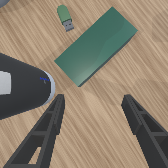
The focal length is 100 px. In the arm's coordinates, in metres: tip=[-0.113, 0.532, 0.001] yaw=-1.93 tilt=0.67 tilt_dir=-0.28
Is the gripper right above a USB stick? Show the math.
USB stick: pixel (65, 17)
Spot straight below the gripper: (92, 97)
Error right in the picture ≈ -0.038 m
Error up in the picture ≈ 0.109 m
Picture right, in the arm's axes = (cos(yaw), sin(yaw)) = (cos(-1.93), sin(-1.93)) = (-0.352, -0.936)
Picture up, in the arm's axes = (-sin(yaw), cos(yaw)) = (0.936, -0.352)
Move = error right × picture right + error up × picture up = -0.038 × (-0.352, -0.936) + 0.109 × (0.936, -0.352) = (0.115, -0.003) m
Target = tip + move = (-0.113, 0.532) + (0.115, -0.003) = (0.002, 0.529) m
Distance to move = √(0.115² + (-0.003)²) = 0.115 m
Lined up (within 0.02 m)? 0.115 ≥ 0.02, so no
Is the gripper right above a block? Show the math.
Block: pixel (96, 46)
Spot straight below the gripper: (92, 97)
Error right in the picture ≈ 0.003 m
Error up in the picture ≈ 0.058 m
Picture right, in the arm's axes = (cos(yaw), sin(yaw)) = (cos(-1.93), sin(-1.93)) = (-0.352, -0.936)
Picture up, in the arm's axes = (-sin(yaw), cos(yaw)) = (0.936, -0.352)
Move = error right × picture right + error up × picture up = 0.003 × (-0.352, -0.936) + 0.058 × (0.936, -0.352) = (0.053, -0.023) m
Target = tip + move = (-0.113, 0.532) + (0.053, -0.023) = (-0.060, 0.509) m
Distance to move = √(0.053² + (-0.023)²) = 0.058 m
Lined up (within 0.02 m)? 0.058 ≥ 0.02, so no
